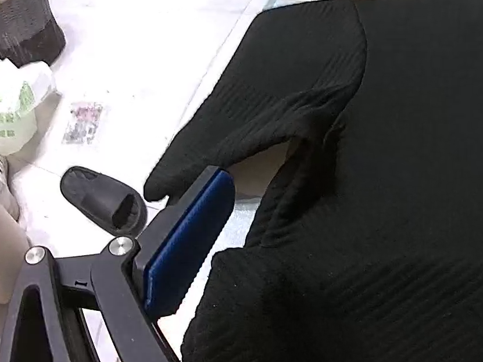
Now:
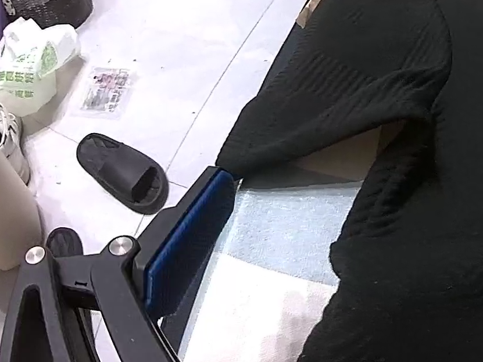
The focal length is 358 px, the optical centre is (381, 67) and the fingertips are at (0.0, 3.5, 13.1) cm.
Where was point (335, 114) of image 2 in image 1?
[234, 138]
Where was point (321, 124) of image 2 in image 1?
[222, 147]
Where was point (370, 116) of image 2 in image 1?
[258, 139]
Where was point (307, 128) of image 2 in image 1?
[213, 151]
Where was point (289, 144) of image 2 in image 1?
[198, 167]
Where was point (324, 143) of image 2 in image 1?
[222, 165]
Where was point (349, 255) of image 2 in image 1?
[248, 264]
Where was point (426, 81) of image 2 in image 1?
[329, 98]
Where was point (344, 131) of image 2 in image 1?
[236, 154]
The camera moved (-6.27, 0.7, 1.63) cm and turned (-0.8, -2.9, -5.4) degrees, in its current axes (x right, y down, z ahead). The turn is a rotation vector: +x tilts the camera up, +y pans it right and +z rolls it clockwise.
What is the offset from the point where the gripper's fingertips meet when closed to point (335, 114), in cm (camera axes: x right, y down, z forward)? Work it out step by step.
Match in image 1: (234, 138)
Lens distortion: too large to triangulate
Depth: about 21.5 cm
Right of the camera = (x - centre x) * depth / focal length = (335 - 381) * 21.5 / 358 = -2.8 cm
Down from the camera = (y - centre y) * depth / focal length = (114 - 67) * 21.5 / 358 = 2.8 cm
Offset = (right, down, depth) - fingertips = (-2.8, 2.8, 21.5) - (0.0, 3.5, 13.1) = (-2.8, -0.7, 8.4) cm
Is that point where the fingertips would close? no
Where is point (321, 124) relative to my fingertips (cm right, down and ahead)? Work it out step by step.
Match in image 1: (222, 147)
Lens distortion: too large to triangulate
Depth: about 21.1 cm
Right of the camera = (x - centre x) * depth / focal length = (321 - 381) * 21.1 / 358 = -3.5 cm
Down from the camera = (y - centre y) * depth / focal length = (124 - 67) * 21.1 / 358 = 3.4 cm
Offset = (right, down, depth) - fingertips = (-3.5, 3.4, 21.1) - (0.0, 3.5, 13.1) = (-3.5, -0.1, 8.0) cm
Is that point where the fingertips would close? no
